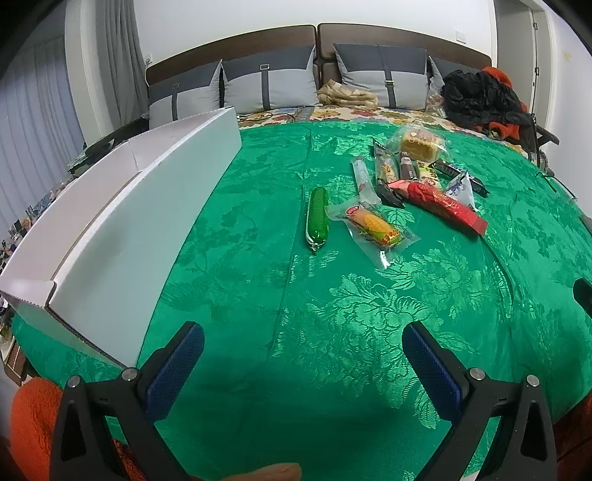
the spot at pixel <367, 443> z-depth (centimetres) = 9.7
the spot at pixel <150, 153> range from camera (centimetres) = 47.2
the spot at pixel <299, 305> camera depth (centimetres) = 18.2
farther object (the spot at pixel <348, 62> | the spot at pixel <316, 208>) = spot at pixel <348, 62>
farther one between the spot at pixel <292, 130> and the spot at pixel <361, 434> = spot at pixel <292, 130>
